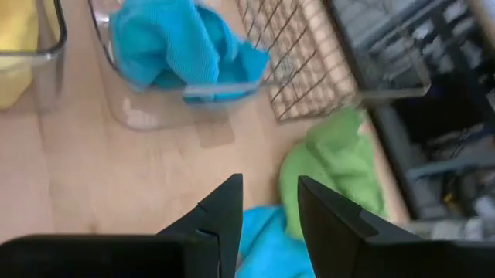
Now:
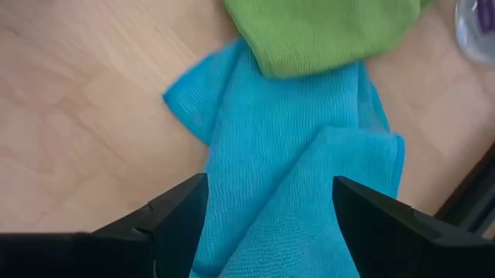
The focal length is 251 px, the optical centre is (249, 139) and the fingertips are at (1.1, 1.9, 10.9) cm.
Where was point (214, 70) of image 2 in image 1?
[260, 216]
